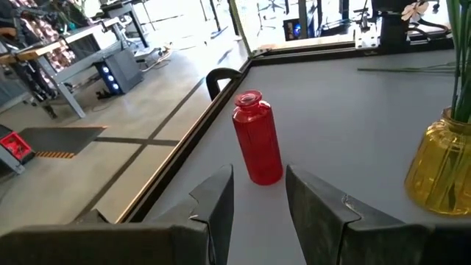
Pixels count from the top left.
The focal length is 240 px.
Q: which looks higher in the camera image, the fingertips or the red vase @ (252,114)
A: the red vase @ (252,114)
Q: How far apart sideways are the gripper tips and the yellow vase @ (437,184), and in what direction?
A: right 0.197 m
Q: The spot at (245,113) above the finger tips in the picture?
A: yes
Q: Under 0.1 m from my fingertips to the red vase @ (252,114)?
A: no
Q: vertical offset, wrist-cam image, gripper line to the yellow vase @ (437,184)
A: down 0.077 m
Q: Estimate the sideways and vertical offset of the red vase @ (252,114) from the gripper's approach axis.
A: right 0.007 m, down 0.020 m
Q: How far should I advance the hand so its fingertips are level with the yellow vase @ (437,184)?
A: 0.117 m
